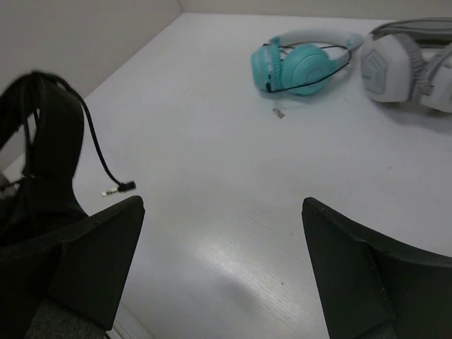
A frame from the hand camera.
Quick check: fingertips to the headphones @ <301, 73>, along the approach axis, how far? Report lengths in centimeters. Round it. 33 centimeters
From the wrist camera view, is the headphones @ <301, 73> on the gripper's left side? no
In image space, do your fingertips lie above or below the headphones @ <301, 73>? below
